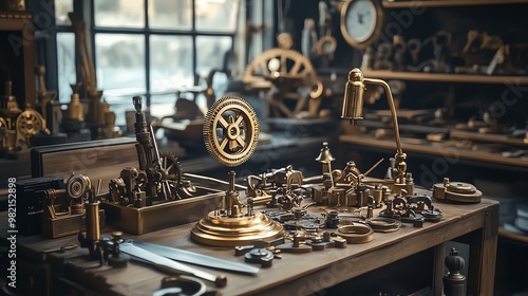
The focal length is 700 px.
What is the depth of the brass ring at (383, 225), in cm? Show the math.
Edge pixels: (366, 223), (401, 223)
Real size parallel to the image plane: about 13.1 cm
Size in the image = 401 - 366 = 35 px
Depth = focal length * real size / size in the image = 700 * 13.1 / 35 = 262.0 cm
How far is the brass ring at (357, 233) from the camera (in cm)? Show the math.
Edge pixels: (336, 232), (373, 232)
Real size parallel to the image plane: about 13.5 cm
Size in the image = 373 - 336 = 37 px
Depth = focal length * real size / size in the image = 700 * 13.5 / 37 = 255.4 cm
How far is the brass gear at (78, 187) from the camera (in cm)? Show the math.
Edge pixels: (77, 173), (77, 199)
Real size parallel to the image plane: about 9.0 cm
Size in the image = 199 - 173 = 26 px
Depth = focal length * real size / size in the image = 700 * 9.0 / 26 = 242.3 cm
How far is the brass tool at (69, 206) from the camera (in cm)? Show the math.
Edge pixels: (71, 175), (71, 235)
Real size parallel to the image plane: about 21.2 cm
Size in the image = 235 - 175 = 60 px
Depth = focal length * real size / size in the image = 700 * 21.2 / 60 = 247.3 cm
